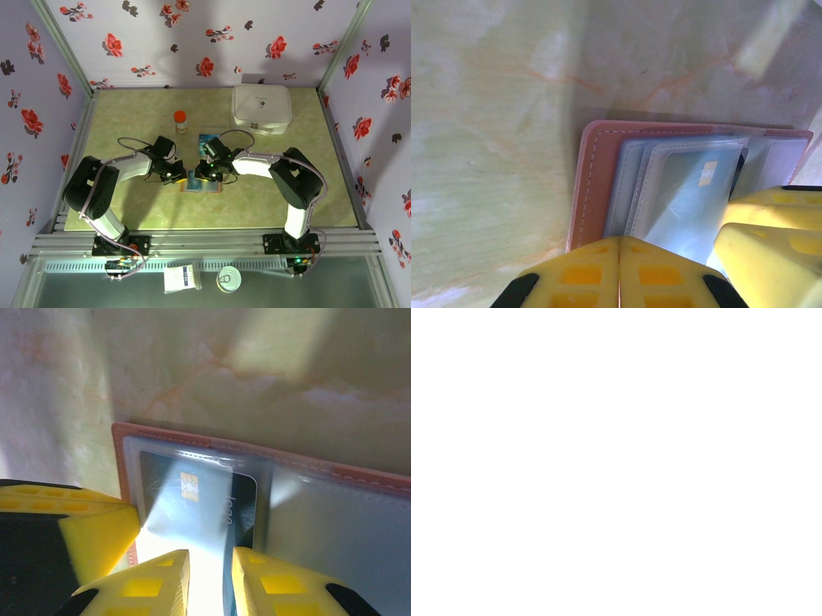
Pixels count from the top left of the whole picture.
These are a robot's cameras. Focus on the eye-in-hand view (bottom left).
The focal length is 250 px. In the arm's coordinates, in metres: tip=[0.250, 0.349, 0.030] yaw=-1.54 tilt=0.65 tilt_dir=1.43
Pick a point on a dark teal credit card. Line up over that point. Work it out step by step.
Dark teal credit card: pixel (193, 501)
Going straight down, the gripper lands at: (228, 543)
Error right in the picture ≈ -0.017 m
Error up in the picture ≈ 0.016 m
Picture right, in the arm's axes = (cos(yaw), sin(yaw)) = (cos(-1.54), sin(-1.54)) = (0.031, -1.000)
Picture up, in the arm's axes = (-sin(yaw), cos(yaw)) = (1.000, 0.031)
Move = error right × picture right + error up × picture up = -0.017 × (0.031, -1.000) + 0.016 × (1.000, 0.031) = (0.015, 0.017) m
Target = tip + move = (0.250, 0.349) + (0.015, 0.017) = (0.265, 0.366) m
Distance to move = √(0.015² + 0.017²) = 0.023 m
Lined up before moving (within 0.02 m)? 0.023 ≥ 0.02, so no
